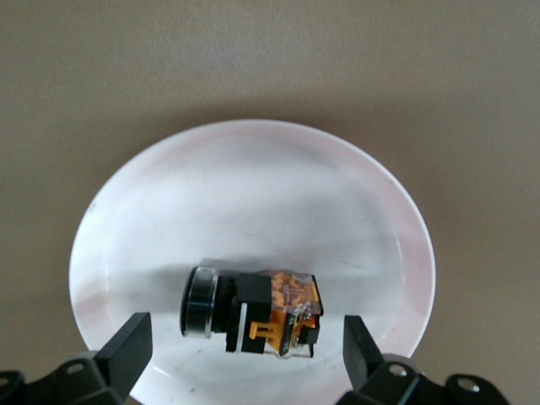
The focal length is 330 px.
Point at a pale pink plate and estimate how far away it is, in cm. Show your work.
Position in the image: (253, 195)
Edge pixels: (69, 262), (434, 262)
Span in the image = 434 - 69 = 365 px
Actual span ≈ 17.7 cm
Depth = focal length × actual span / span in the image = 330 × 17.7 / 365 = 16.0 cm
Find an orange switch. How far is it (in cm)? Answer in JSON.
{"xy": [253, 312], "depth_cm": 15.2}
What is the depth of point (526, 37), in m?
0.151
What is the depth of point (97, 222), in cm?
15.1
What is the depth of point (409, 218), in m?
0.158
